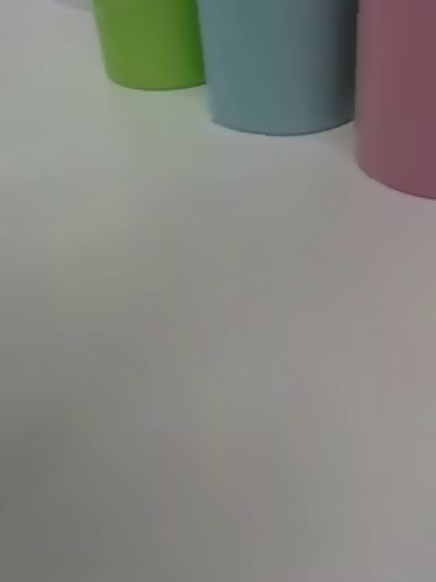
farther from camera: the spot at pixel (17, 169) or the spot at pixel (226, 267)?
spot at pixel (17, 169)
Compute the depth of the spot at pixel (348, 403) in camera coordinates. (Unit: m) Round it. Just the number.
0.34
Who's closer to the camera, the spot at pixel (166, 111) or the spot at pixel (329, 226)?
spot at pixel (329, 226)
